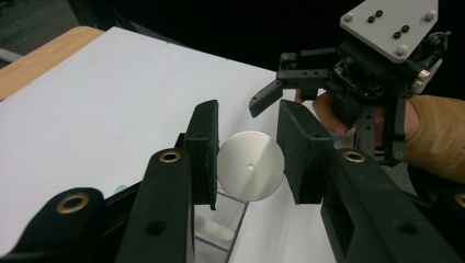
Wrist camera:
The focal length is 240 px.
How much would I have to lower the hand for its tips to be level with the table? Approx. 17.5 centimeters.
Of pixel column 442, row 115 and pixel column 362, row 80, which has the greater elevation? Pixel column 362, row 80.
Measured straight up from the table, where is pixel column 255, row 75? Approx. 0.0 centimeters.
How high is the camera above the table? Approx. 26.3 centimeters.
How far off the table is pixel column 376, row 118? Approx. 11.8 centimeters.
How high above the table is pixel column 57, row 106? Approx. 0.0 centimeters.
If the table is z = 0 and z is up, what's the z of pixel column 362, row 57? Approx. 16.4 centimeters.
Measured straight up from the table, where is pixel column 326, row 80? Approx. 12.5 centimeters.
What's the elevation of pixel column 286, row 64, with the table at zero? Approx. 12.2 centimeters.
